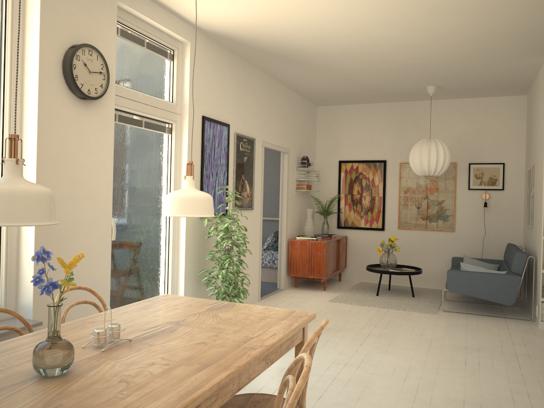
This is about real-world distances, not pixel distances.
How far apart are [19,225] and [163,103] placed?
10.4 ft

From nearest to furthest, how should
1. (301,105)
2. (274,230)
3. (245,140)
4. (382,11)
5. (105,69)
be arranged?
(105,69) < (382,11) < (245,140) < (301,105) < (274,230)

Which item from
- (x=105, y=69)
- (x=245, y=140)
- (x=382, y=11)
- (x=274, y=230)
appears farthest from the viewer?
(x=274, y=230)

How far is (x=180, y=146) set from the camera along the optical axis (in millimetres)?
4435

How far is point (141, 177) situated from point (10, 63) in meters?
1.37

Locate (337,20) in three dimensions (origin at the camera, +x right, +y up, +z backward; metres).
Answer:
(0.58, 1.59, -4.18)

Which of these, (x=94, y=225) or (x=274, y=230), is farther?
(x=274, y=230)

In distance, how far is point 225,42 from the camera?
15.9ft

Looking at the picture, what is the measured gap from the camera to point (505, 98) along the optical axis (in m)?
6.90

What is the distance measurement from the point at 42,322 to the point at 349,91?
5257 mm

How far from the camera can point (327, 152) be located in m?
7.95

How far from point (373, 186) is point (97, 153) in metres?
5.16

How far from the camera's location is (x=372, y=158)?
7.65 m

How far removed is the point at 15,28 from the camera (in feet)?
9.44

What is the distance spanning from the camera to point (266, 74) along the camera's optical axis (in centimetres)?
603

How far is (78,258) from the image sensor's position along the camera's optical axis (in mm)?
1514

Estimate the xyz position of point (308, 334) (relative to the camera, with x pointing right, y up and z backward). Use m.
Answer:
(0.36, -1.30, -4.56)

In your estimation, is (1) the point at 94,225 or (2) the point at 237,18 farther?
(2) the point at 237,18

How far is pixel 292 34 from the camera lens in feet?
15.0

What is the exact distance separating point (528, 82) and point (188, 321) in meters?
5.80

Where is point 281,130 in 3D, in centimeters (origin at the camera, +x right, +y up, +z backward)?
(14, 98, -656)

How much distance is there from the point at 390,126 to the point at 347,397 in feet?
17.2

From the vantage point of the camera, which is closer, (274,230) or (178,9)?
(178,9)
